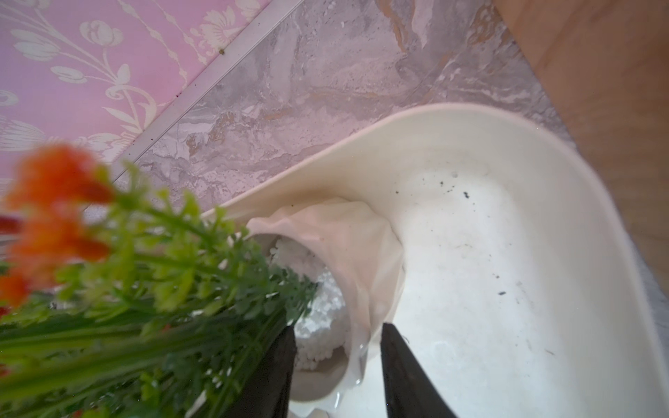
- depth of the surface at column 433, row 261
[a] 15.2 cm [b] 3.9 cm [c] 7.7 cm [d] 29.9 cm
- a
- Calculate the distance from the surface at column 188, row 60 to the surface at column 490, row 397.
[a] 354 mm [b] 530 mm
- a
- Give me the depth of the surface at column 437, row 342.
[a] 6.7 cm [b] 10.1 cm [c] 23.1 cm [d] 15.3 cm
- d
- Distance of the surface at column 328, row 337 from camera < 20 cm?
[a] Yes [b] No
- a
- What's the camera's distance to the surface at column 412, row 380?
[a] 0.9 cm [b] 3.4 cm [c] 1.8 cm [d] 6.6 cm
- d
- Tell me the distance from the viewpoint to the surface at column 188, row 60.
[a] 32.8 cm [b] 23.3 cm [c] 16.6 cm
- b
